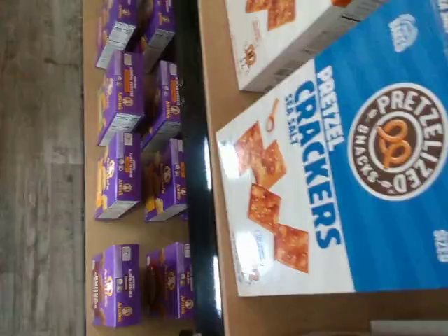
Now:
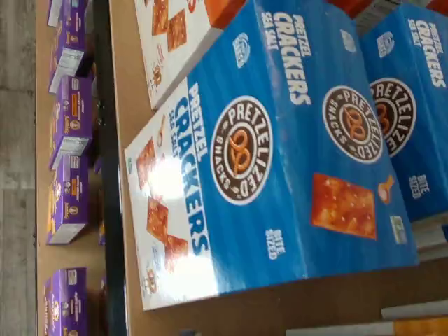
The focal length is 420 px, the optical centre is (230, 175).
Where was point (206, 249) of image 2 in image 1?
[338, 243]
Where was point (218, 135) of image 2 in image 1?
[360, 124]
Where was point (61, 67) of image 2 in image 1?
[112, 41]
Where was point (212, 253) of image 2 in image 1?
[347, 247]
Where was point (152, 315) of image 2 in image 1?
[249, 302]
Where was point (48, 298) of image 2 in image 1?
[99, 273]
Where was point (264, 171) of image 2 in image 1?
[435, 166]
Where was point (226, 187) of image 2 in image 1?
[371, 181]
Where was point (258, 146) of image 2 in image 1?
[425, 139]
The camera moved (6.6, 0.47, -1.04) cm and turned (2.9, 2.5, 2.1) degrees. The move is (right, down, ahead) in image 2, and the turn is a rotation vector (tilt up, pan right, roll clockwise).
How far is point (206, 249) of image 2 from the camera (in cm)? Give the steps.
Match in image 1: (338, 243)
Lens distortion: small
With the camera's turn undone = (338, 243) rotated by (-2.9, -2.5, -2.1) degrees = (322, 261)
Shift in x = 322 - 206 = 116 px
Pixels from centre = 322 - 230 = 92 px
Depth = (focal length * move right - pixels from centre * move ahead) / shift = (420 * 6.6 - 92 * (-1.04)) / 116 = (2772 - (-95.68)) / 116 = 2867.68 / 116 = 24.7 cm
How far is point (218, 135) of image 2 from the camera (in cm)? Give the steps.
Match in image 1: (360, 124)
Lens distortion: small
With the camera's turn undone = (360, 124) rotated by (-2.9, -2.5, -2.1) degrees = (338, 142)
Shift in x = 338 - 218 = 120 px
Pixels from centre = 338 - 230 = 108 px
Depth = (focal length * move right - pixels from centre * move ahead) / shift = (420 * 6.6 - 108 * (-1.04)) / 120 = (2772 - (-112.32)) / 120 = 2884.32 / 120 = 24.0 cm
